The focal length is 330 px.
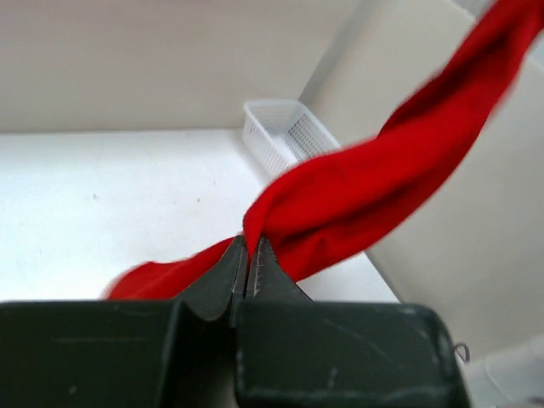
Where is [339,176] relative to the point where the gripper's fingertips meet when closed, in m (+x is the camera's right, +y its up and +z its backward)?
(0.042, 0.032, -0.018)

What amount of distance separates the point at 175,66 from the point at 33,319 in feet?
2.41

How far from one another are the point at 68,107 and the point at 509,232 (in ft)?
3.06

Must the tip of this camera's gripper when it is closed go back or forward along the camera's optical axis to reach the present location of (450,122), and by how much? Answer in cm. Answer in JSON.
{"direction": "forward", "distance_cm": 2.2}

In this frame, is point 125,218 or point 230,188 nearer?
point 125,218

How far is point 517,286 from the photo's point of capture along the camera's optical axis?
715 millimetres

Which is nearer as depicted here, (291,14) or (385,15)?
(291,14)

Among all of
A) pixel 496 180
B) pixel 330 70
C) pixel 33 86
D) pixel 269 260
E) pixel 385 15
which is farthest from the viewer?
pixel 330 70

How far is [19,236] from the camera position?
515 mm

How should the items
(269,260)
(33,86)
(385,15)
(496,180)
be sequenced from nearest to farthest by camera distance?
(269,260) < (33,86) < (496,180) < (385,15)

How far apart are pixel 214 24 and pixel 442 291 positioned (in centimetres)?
80.8

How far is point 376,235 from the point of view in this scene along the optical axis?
17.9 cm

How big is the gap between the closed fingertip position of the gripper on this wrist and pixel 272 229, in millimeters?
12

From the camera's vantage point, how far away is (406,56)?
2.632 ft

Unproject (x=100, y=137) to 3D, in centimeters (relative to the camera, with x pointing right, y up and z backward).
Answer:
(-35.2, 15.0, -70.9)

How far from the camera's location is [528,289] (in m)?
0.70

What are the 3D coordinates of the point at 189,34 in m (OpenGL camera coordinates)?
(-0.147, 0.335, -0.643)

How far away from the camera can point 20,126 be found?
0.61 m

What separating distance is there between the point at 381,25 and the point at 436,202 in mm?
464

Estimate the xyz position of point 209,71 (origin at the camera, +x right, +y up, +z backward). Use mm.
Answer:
(-125, 302, -742)

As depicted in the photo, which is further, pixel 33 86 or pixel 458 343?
pixel 458 343

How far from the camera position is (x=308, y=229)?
0.16 m

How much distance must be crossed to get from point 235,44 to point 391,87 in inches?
16.14

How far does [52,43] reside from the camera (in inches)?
20.85

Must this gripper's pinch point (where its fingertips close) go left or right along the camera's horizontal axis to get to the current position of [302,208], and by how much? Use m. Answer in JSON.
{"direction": "right", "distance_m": 0.023}

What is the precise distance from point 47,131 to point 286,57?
22.27 inches

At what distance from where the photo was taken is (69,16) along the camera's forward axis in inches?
20.10
